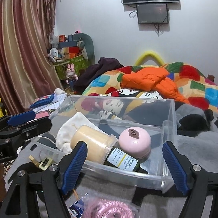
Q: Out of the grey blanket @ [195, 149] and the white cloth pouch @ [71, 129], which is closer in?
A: Closer: the grey blanket
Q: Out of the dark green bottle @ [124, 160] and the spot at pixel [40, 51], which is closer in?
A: Closer: the dark green bottle @ [124, 160]
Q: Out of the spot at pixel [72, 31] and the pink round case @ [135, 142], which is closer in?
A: Closer: the pink round case @ [135, 142]
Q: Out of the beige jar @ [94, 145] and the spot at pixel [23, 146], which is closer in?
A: Closer: the beige jar @ [94, 145]
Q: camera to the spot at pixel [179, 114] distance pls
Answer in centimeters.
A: Looks like 35.7 cm.
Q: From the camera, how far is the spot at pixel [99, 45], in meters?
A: I'd say 1.744 m.
